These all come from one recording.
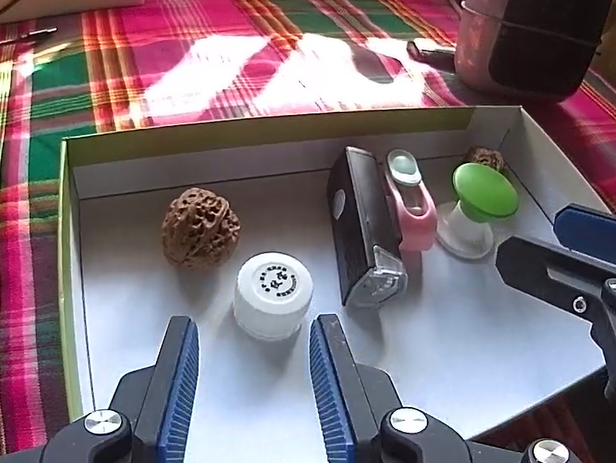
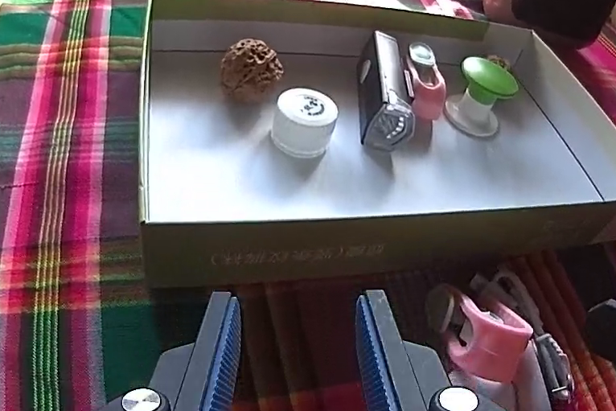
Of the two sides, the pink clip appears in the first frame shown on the right.
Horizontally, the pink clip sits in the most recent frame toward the right.
